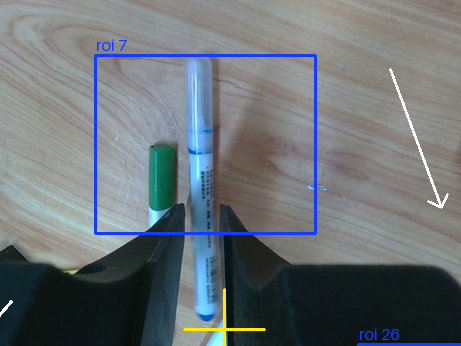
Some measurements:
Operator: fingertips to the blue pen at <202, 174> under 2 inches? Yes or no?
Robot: yes
